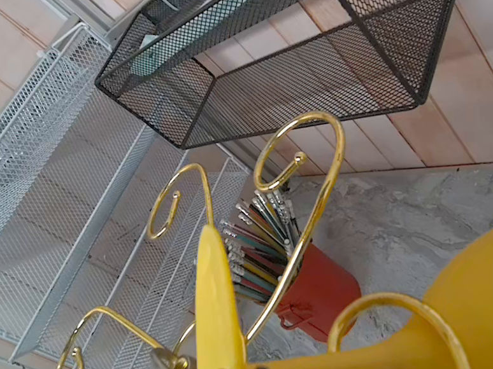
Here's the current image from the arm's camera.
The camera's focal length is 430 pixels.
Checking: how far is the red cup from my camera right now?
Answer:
49.4 centimeters.
